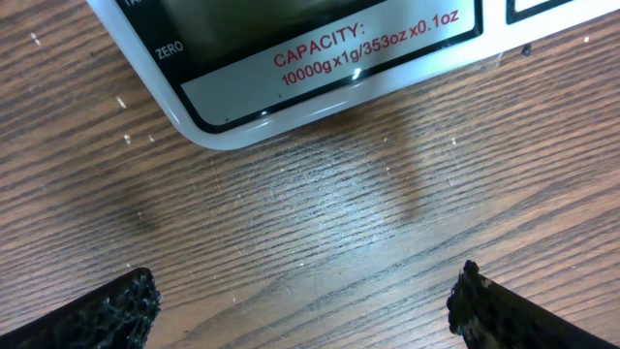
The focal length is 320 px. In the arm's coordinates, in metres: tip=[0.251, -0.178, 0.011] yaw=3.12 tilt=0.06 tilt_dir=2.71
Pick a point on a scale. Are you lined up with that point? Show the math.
Scale: pixel (320, 58)
Going straight down, the gripper lands at: (305, 241)
Gap right in the image ≈ 0.003 m
Gap up in the image ≈ 0.064 m
Image right, in the arm's axes = (cos(yaw), sin(yaw)) = (cos(3.12), sin(3.12)) = (-1.000, 0.022)
Image up, in the arm's axes = (-sin(yaw), cos(yaw)) = (-0.022, -1.000)
Move = gap right × image right + gap up × image up = 0.003 × (-1.000, 0.022) + 0.064 × (-0.022, -1.000) = (-0.004, -0.064) m
Target = tip + move = (0.251, -0.178) + (-0.004, -0.064) = (0.247, -0.242) m
Length of the move = √((-0.004)² + (-0.064)²) = 0.064 m
Lined up (within 0.02 m)? 0.064 ≥ 0.02, so no
